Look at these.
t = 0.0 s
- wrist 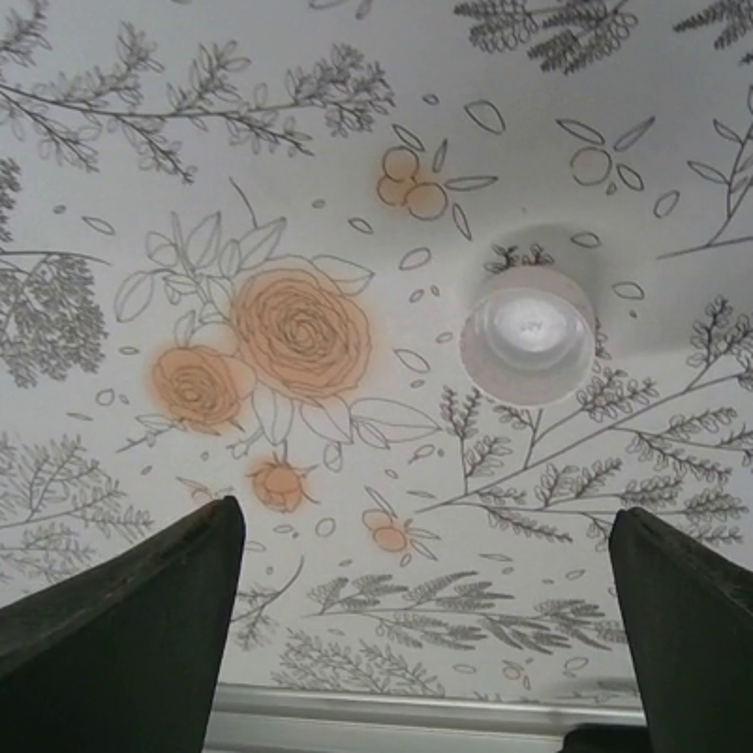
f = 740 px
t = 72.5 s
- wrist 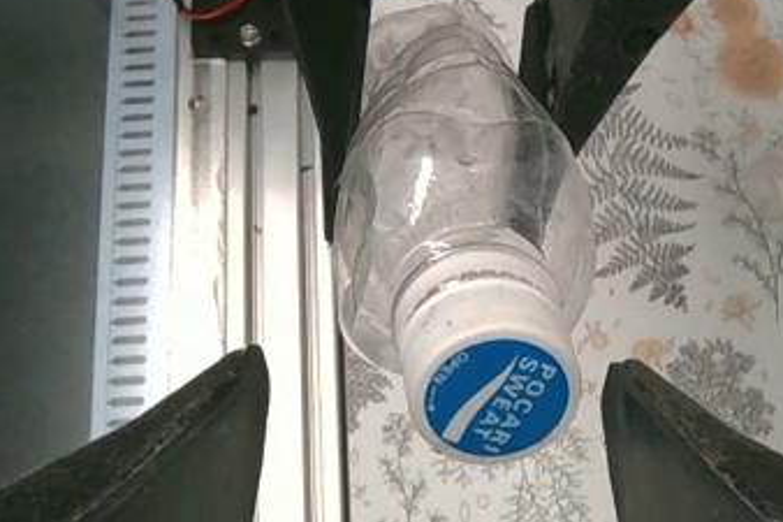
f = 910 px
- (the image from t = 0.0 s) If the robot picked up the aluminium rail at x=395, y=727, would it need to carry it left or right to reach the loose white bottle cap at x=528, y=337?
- right
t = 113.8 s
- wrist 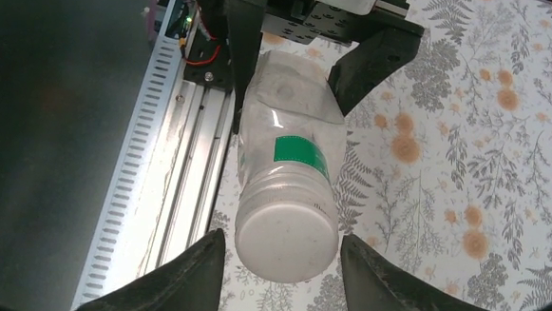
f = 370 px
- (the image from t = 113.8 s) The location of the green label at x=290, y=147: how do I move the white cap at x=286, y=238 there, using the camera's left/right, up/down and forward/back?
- right by 2 millimetres / up by 37 millimetres / forward by 29 millimetres
